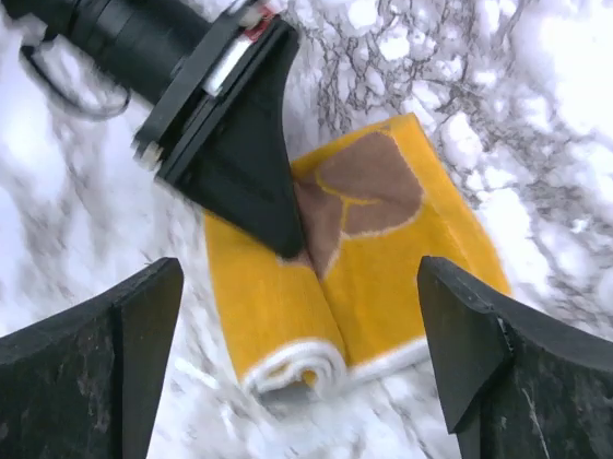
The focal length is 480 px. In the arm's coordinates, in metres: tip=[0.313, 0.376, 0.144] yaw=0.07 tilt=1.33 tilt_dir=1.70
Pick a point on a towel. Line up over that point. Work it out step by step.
Towel: at (320, 316)
Going straight down, the gripper lands at: (356, 335)
Offset right in the picture ≈ -0.015 m
Offset up in the picture ≈ 0.006 m
Picture right, in the arm's axes = (cos(yaw), sin(yaw)) = (cos(0.07), sin(0.07)) = (0.998, 0.070)
Picture up, in the arm's axes = (-sin(yaw), cos(yaw)) = (-0.070, 0.998)
Move = offset right × picture right + offset up × picture up = -0.015 × (0.998, 0.070) + 0.006 × (-0.070, 0.998) = (-0.015, 0.005) m
New position = tip + move = (0.313, 0.376) + (-0.015, 0.005) = (0.298, 0.381) m
Distance to move = √((-0.015)² + 0.005²) = 0.016 m
Lined up before moving (within 0.02 m)? 0.016 < 0.02, so yes
